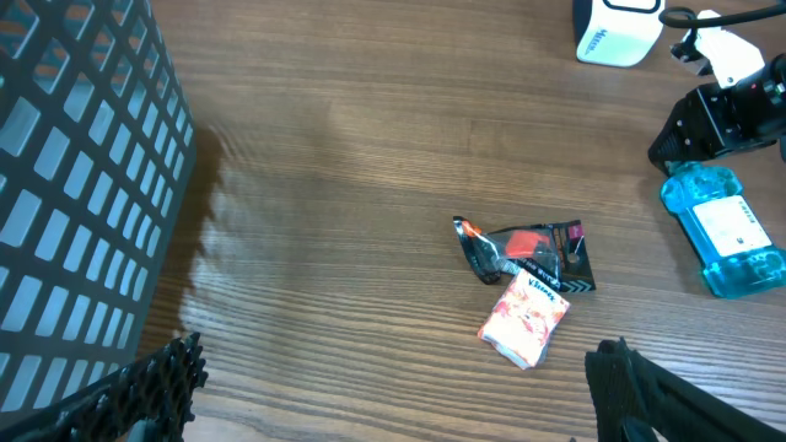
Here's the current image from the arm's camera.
Question: my fingertips and the packet @ (542,249), less than 20 cm apart?
Answer: nope

Question: my fingertips and the mouthwash bottle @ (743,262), less than 20 cm apart?
Answer: nope

